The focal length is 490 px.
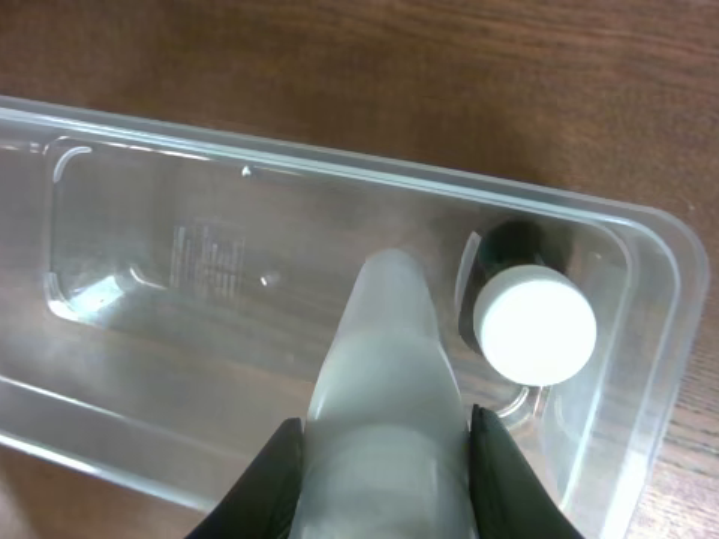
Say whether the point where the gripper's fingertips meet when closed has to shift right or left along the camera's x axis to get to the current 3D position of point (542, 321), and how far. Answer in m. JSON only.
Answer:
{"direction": "right", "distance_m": 0.046}

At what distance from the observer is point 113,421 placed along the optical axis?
30.3 centimetres

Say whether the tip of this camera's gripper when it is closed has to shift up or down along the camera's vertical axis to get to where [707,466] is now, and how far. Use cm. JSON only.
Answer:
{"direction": "down", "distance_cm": 6.0}

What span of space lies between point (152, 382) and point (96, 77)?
0.18 m

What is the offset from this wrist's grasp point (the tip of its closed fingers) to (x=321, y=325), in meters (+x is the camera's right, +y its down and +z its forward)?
(-0.021, -0.004, 0.168)

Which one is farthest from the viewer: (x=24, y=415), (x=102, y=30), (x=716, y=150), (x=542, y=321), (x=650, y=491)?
(x=24, y=415)

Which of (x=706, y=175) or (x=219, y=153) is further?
(x=219, y=153)

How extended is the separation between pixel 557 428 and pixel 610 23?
0.19 metres

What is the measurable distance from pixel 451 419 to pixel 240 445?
217 millimetres

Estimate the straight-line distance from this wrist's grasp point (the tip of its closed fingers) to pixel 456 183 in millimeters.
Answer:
165

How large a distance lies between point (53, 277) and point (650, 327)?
0.33 m

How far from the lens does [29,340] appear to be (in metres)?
0.31

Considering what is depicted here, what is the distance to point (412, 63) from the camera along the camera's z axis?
0.753 feet

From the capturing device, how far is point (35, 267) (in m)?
0.30

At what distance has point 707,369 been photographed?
223 mm

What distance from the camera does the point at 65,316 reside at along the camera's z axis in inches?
11.74

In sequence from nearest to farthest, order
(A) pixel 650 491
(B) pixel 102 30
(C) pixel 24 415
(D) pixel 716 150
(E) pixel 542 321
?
(E) pixel 542 321 → (D) pixel 716 150 → (A) pixel 650 491 → (B) pixel 102 30 → (C) pixel 24 415

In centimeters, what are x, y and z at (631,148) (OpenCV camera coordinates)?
(12.1, -5.4, 21.5)

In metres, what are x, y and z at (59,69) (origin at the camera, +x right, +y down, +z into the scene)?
(-0.169, -0.113, 0.272)

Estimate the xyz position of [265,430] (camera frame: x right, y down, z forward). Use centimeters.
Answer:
(-5.4, 9.3, 28.0)

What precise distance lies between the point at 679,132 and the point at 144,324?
11.51 inches

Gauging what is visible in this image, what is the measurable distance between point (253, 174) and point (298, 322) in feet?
0.27

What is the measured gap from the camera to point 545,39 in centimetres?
21.5

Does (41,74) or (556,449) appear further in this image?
(41,74)

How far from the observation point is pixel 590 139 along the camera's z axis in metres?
0.22

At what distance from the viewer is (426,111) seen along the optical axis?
0.23 metres

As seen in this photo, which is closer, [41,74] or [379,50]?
[379,50]
